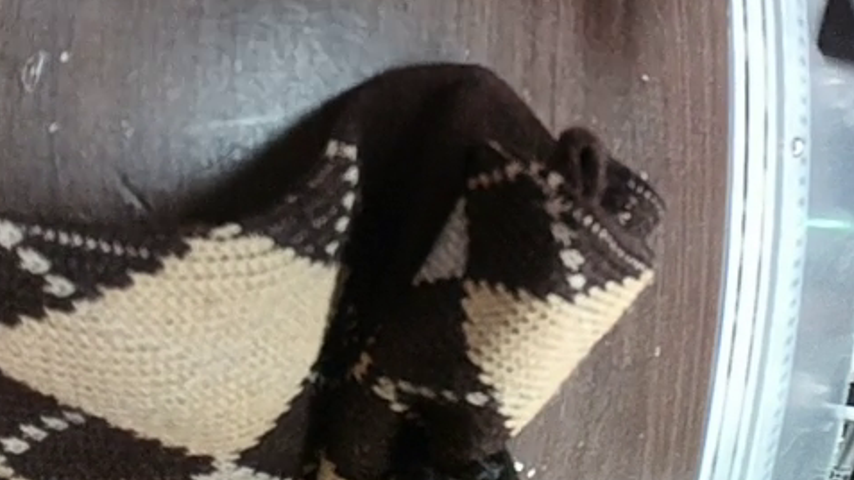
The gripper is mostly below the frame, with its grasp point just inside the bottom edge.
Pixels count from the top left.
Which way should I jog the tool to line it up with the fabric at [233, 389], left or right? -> Left.
